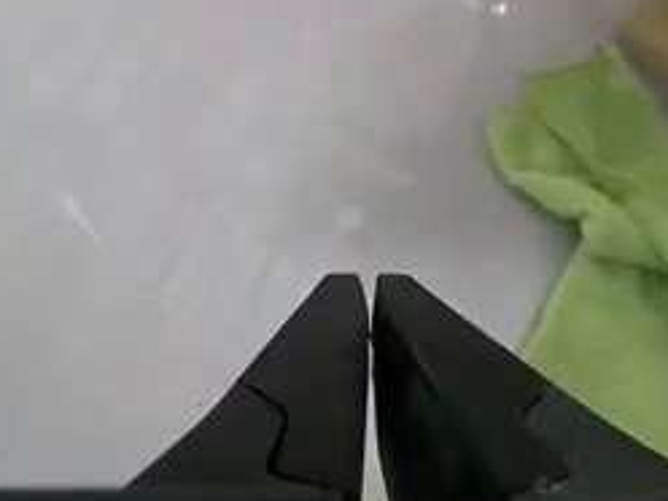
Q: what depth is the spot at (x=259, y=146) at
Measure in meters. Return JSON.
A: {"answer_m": 0.456}
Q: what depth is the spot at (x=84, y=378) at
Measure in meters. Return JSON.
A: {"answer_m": 0.402}
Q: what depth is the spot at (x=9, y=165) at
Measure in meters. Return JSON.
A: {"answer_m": 0.425}
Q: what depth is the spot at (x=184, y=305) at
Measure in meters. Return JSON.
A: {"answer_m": 0.421}
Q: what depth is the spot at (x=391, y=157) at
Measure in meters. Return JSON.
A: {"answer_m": 0.469}
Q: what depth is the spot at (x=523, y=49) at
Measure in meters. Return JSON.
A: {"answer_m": 0.511}
